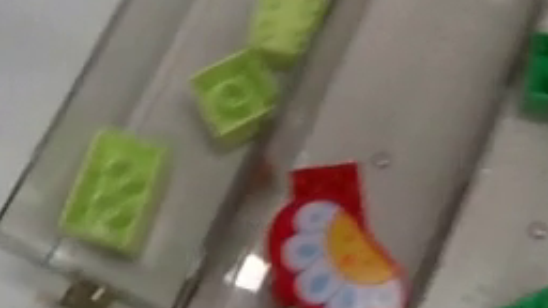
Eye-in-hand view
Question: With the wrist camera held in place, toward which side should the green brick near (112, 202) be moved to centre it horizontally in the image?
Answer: right

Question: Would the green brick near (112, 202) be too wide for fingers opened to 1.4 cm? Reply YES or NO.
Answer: YES

